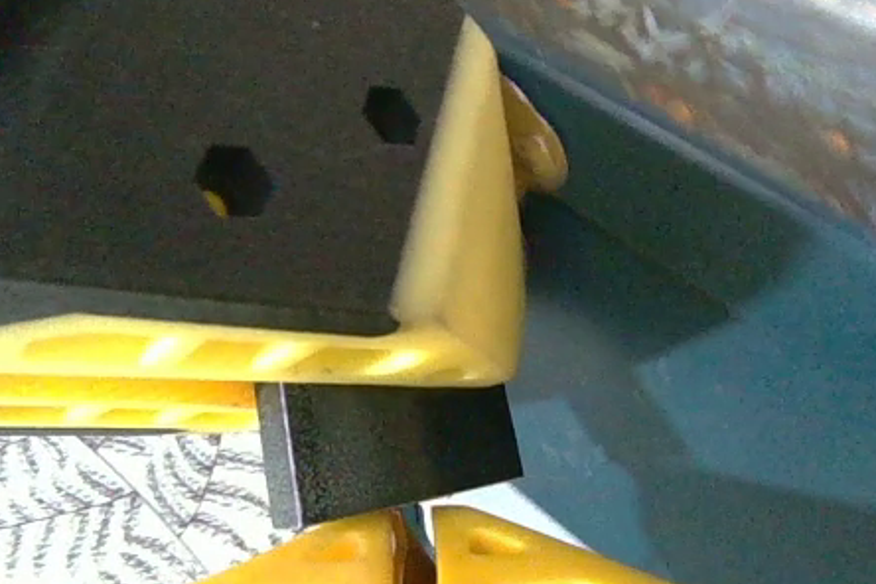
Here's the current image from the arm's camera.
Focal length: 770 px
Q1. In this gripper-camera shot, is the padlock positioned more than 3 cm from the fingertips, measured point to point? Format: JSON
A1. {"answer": false}

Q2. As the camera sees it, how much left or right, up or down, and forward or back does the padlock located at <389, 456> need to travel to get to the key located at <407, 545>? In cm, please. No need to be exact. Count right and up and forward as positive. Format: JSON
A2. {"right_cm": 0, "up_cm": -1, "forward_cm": 0}

